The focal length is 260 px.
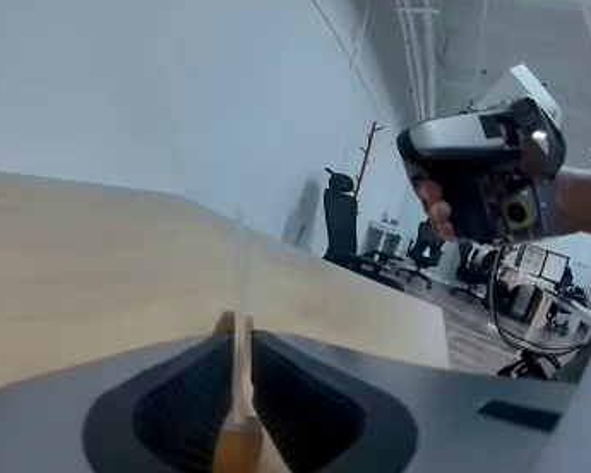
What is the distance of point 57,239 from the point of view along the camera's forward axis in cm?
27.4

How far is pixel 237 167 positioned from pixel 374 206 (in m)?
3.228

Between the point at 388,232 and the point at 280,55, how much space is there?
3740mm

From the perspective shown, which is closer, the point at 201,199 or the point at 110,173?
the point at 110,173

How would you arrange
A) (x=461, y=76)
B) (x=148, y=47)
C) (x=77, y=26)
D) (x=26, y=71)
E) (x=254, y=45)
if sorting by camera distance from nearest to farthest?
(x=26, y=71) → (x=77, y=26) → (x=148, y=47) → (x=254, y=45) → (x=461, y=76)

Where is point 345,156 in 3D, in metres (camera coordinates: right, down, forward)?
(0.492, -0.753, 2.435)

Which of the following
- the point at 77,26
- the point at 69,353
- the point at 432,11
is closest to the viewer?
the point at 69,353

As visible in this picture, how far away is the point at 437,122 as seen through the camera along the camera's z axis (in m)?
0.166

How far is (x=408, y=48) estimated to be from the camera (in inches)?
87.76

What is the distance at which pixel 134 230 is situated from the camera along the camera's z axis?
0.426 meters

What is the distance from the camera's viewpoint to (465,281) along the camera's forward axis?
4.435 m

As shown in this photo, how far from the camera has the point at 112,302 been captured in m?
0.220

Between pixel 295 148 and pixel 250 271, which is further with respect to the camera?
pixel 295 148

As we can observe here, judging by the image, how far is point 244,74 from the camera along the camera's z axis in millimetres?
1036

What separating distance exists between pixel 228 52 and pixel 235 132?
37.1 centimetres

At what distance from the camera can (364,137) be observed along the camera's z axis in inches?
107.81

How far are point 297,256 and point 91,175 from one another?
0.690m

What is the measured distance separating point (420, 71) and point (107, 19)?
317.1cm

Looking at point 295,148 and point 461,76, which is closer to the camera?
point 295,148

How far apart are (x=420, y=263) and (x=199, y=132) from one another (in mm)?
4192

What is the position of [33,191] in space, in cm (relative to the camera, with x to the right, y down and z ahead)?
(-57.2, -8.6, 38.6)

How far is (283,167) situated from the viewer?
5.254 feet

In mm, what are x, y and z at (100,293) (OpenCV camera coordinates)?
(-201, 67, 223)
